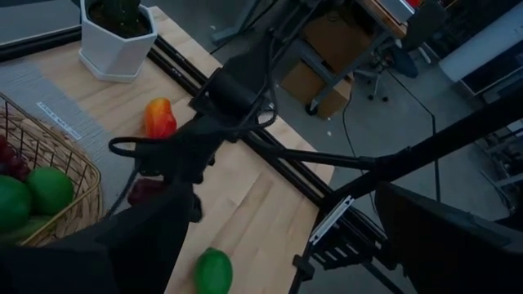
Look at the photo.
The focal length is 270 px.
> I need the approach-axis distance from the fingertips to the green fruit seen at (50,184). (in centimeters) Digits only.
22.0
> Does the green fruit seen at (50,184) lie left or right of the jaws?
left
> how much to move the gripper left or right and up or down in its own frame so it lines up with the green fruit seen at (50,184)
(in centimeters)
29.9 to the left and 11.0 down
